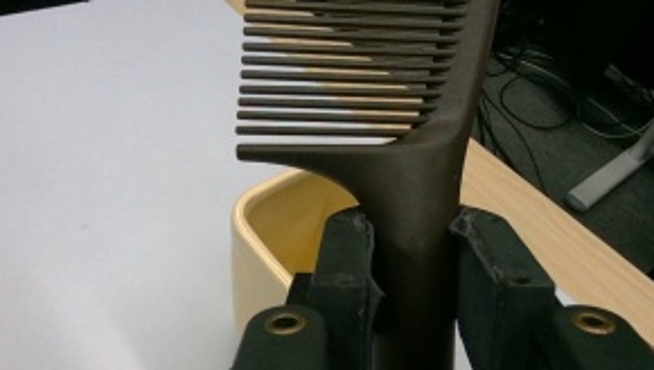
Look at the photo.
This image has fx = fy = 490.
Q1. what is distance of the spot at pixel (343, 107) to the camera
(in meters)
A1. It's roughly 0.099 meters from the lens.

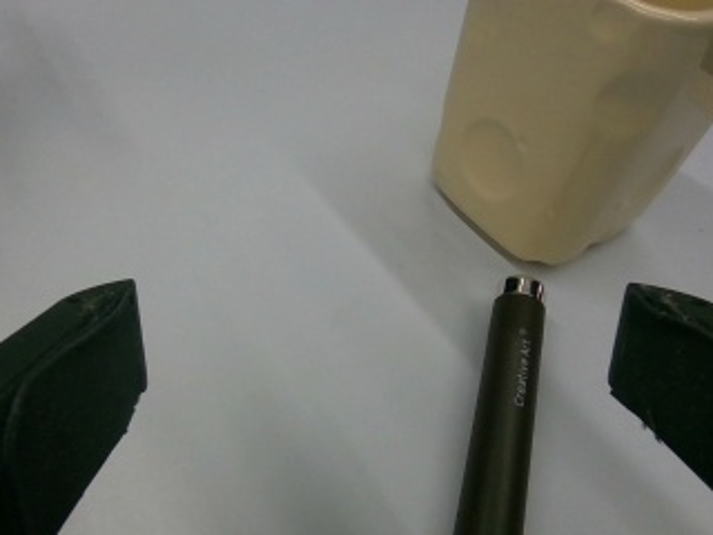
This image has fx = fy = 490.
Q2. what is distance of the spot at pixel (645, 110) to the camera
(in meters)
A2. It's roughly 0.148 meters from the lens.

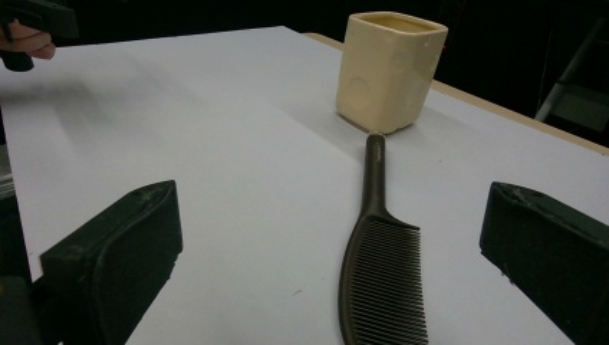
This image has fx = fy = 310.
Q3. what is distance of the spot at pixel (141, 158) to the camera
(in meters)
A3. It's roughly 0.279 meters from the lens.

